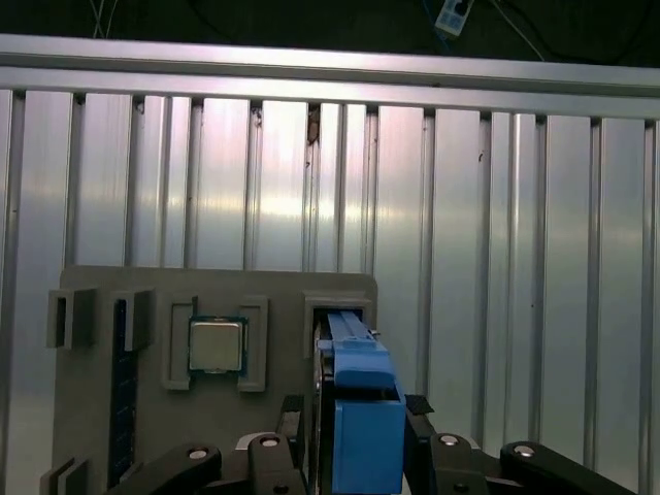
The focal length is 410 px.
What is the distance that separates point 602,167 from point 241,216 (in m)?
0.257

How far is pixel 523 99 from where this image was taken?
286 mm

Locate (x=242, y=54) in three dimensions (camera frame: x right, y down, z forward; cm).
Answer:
(-5.9, -13.7, 28.1)

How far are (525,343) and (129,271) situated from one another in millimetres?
273

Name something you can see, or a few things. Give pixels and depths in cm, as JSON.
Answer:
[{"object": "blue carrier", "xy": [363, 414], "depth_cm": 11.6}, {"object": "holder", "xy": [254, 345], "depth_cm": 26.0}]

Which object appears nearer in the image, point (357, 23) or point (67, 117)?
point (67, 117)

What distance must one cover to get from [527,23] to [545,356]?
3.962 feet

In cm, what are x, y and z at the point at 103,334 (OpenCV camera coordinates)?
(-14.5, 5.4, 26.4)

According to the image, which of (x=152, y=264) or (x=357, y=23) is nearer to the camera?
(x=152, y=264)

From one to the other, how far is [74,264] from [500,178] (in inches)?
11.77

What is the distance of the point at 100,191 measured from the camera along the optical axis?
0.276m

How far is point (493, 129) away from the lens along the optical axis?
287 mm

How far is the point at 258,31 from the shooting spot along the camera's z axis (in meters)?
1.118

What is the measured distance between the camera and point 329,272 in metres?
0.272

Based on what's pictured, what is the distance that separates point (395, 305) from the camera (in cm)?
28.1

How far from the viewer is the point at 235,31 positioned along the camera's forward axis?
3.661ft

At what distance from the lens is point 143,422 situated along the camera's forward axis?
264 mm
